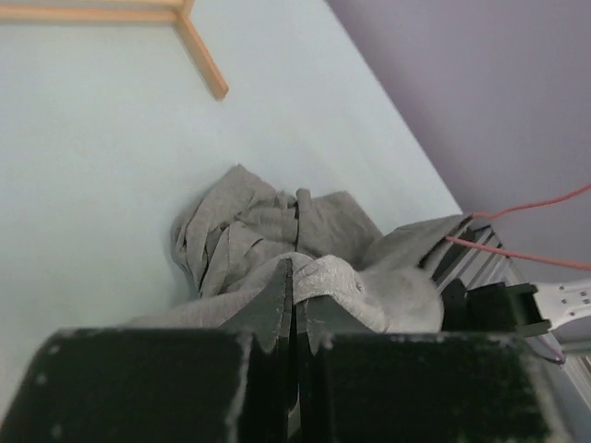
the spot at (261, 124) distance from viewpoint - 0.538 metres.
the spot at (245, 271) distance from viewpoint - 0.361 metres.
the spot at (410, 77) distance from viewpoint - 0.781 metres.
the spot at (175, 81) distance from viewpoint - 0.483 metres.
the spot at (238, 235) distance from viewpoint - 0.372 metres.
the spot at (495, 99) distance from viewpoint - 0.689 metres.
